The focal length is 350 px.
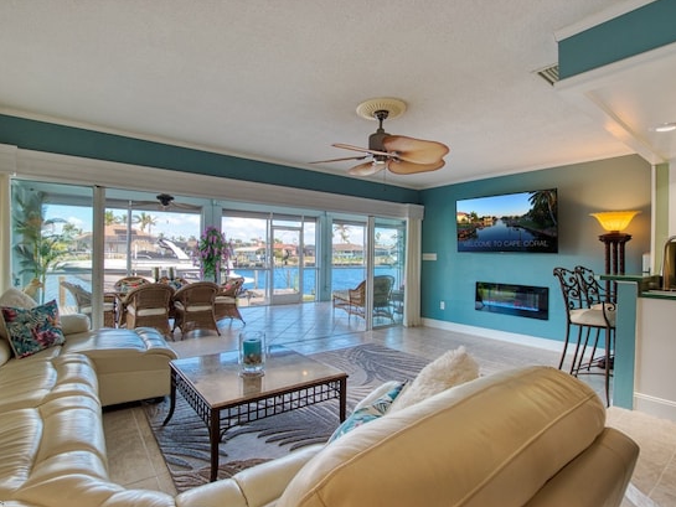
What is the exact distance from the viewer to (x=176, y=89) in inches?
101

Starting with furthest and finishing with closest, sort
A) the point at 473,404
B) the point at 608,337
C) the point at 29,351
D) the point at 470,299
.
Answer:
the point at 470,299 > the point at 608,337 > the point at 29,351 > the point at 473,404

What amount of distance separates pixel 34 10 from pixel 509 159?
4.72 m

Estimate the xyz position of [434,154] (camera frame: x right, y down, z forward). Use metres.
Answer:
(0.70, -0.72, 2.59)

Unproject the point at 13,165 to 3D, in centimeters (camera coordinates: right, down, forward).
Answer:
(-285, -77, 284)

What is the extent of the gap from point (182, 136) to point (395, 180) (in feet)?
11.1

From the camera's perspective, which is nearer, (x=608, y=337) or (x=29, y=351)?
(x=29, y=351)

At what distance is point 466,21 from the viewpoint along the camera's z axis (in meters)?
1.85

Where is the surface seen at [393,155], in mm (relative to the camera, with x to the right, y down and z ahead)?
(414, -743, 2671)

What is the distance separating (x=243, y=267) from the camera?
8.05 m

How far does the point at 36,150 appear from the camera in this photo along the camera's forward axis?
301cm

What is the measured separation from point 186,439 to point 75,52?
2586 mm

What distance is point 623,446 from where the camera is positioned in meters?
0.89

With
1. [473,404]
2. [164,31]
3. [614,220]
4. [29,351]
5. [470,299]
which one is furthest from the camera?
[470,299]

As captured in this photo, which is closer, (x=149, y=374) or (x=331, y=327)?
(x=149, y=374)

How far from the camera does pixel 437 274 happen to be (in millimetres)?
6130

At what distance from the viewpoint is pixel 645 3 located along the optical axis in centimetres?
170

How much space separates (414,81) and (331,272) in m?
7.04

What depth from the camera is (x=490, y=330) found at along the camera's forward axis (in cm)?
539

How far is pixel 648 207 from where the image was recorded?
4.09 m

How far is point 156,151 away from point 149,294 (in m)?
1.91

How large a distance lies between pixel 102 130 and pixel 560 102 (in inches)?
163

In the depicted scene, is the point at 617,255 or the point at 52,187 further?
the point at 617,255
